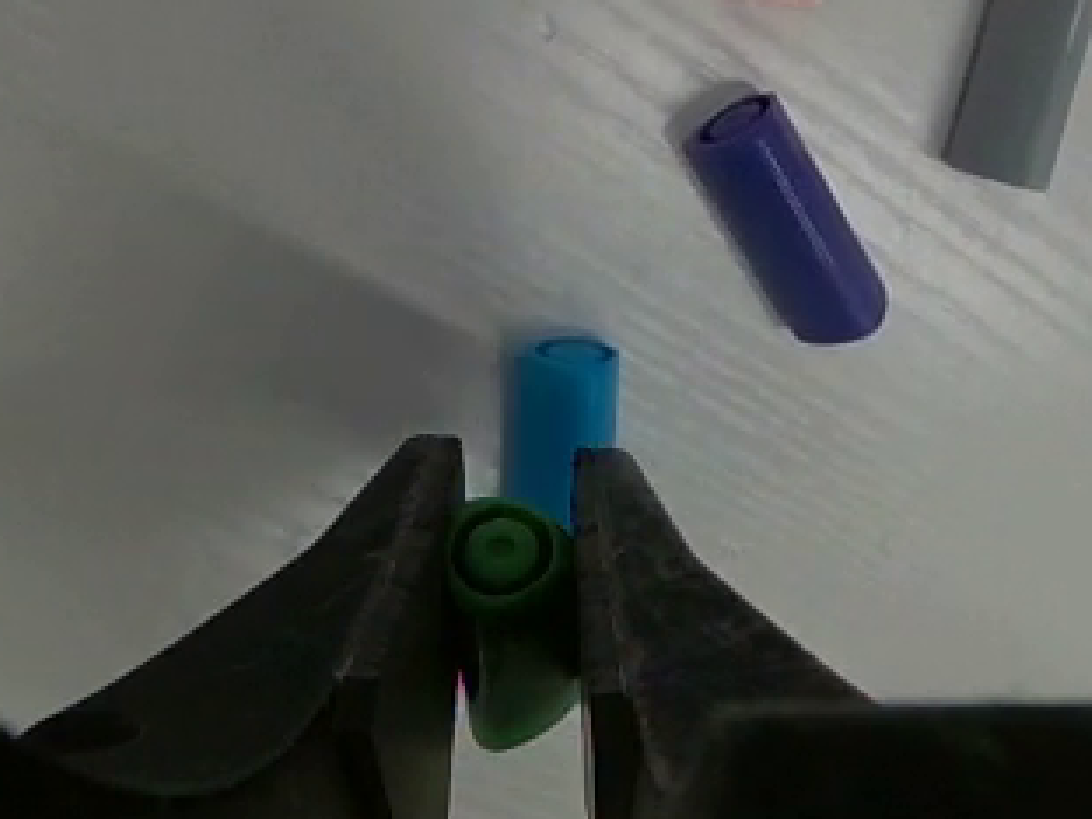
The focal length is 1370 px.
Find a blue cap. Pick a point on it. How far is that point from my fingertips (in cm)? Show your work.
Where the fingertips would meet: at (519, 470), depth ≈ 14.9 cm
Blue cap: at (568, 372), depth ≈ 15.9 cm
Ahead = object depth − fingertip depth = 15.9 − 14.9 = 1.0 cm
Right of the fingertips ≈ 0.5 cm
Down from the fingertips ≈ -1.0 cm
Total distance = √(ahead² + right² + down²) = √(1.0² + 0.5² + (-1.0)²) = 1.5 cm
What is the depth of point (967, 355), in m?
0.180
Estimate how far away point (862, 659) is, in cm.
19.0
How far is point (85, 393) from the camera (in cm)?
15.0
